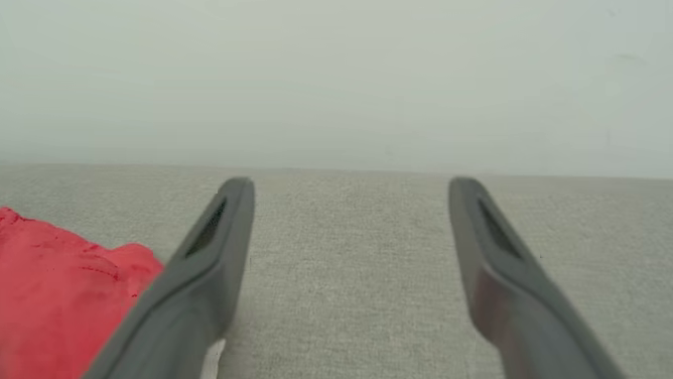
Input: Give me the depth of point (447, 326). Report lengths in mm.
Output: 294
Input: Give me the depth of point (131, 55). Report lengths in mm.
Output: 608
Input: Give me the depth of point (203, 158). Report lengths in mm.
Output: 673
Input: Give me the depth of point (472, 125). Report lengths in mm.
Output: 601
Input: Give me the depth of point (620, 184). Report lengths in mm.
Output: 449
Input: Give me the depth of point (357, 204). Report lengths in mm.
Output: 418
